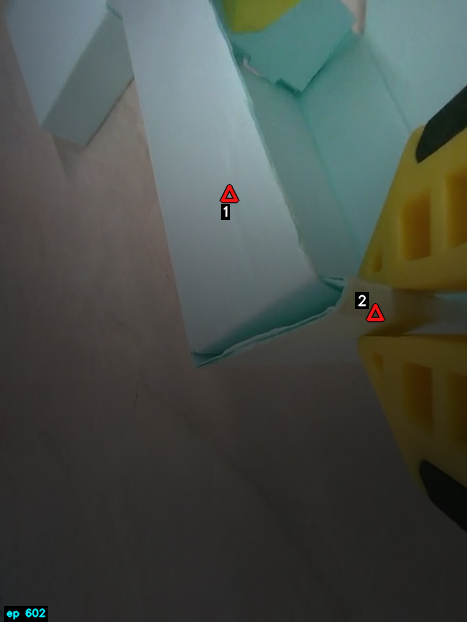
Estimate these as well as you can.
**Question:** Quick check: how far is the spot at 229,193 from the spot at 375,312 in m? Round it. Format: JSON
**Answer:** {"estimate_m": 0.04}

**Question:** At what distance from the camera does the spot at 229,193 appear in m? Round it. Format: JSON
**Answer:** {"estimate_m": 0.09}

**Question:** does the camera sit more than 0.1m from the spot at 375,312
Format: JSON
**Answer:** {"estimate": false}

